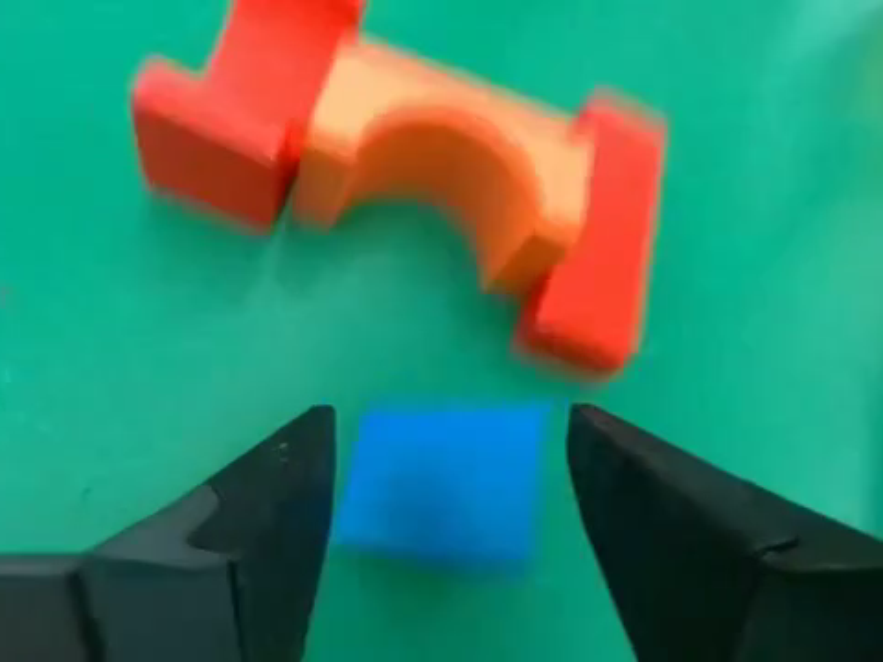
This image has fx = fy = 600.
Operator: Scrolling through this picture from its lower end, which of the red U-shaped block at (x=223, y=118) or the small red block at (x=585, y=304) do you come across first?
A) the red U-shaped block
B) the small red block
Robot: B) the small red block
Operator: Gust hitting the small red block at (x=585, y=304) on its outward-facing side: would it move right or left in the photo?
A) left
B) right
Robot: A) left
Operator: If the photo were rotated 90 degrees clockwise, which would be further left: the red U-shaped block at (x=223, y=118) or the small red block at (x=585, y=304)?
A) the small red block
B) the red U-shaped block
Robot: A) the small red block
